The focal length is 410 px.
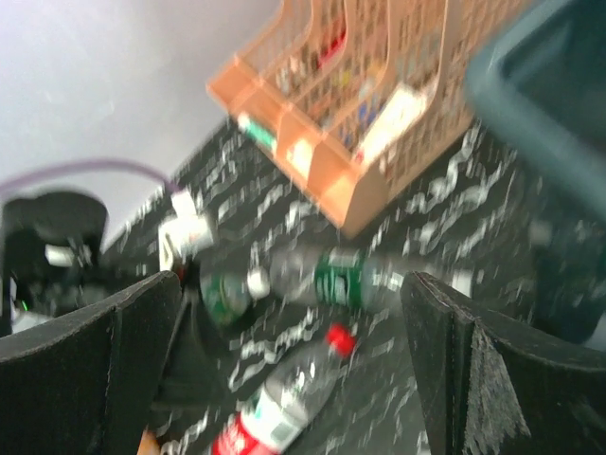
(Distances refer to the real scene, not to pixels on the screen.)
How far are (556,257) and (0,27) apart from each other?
717 mm

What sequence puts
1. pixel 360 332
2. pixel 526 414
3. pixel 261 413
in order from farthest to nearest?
pixel 360 332 → pixel 261 413 → pixel 526 414

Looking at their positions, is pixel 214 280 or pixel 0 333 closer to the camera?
pixel 0 333

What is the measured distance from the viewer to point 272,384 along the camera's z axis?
440mm

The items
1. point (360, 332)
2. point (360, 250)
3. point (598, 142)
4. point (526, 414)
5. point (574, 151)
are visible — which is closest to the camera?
point (526, 414)

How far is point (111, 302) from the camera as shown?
0.355ft

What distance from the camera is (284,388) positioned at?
1.402 feet

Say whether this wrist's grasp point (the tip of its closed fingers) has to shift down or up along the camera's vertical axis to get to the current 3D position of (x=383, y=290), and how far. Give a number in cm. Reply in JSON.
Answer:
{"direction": "down", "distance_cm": 4.9}

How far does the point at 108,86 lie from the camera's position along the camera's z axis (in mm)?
639

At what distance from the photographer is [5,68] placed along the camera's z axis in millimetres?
558

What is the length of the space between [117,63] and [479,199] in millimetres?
553

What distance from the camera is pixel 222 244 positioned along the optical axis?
2.045 ft

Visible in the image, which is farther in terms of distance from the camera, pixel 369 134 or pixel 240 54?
pixel 240 54

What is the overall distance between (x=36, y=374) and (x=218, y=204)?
0.60 m

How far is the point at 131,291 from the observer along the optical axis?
11.9cm

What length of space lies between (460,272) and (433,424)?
368 mm

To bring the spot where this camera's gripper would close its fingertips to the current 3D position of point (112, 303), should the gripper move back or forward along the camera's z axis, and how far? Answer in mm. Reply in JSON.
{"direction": "back", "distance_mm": 41}

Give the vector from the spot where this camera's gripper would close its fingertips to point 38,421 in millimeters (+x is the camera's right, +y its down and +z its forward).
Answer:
(-41, 15, -77)

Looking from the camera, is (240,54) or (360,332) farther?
(240,54)

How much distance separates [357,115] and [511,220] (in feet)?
0.74

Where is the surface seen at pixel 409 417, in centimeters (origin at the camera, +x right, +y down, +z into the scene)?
(11.1, 19.7, 41.9)

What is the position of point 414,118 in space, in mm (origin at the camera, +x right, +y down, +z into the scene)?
(130, -127, 478)

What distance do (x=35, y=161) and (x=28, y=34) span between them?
0.613 ft

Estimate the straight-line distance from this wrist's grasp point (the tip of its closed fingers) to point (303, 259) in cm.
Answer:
33.8

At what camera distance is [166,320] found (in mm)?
137

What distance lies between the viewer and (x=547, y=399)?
0.195ft

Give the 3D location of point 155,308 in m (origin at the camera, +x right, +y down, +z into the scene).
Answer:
(-0.045, 0.025, 0.126)
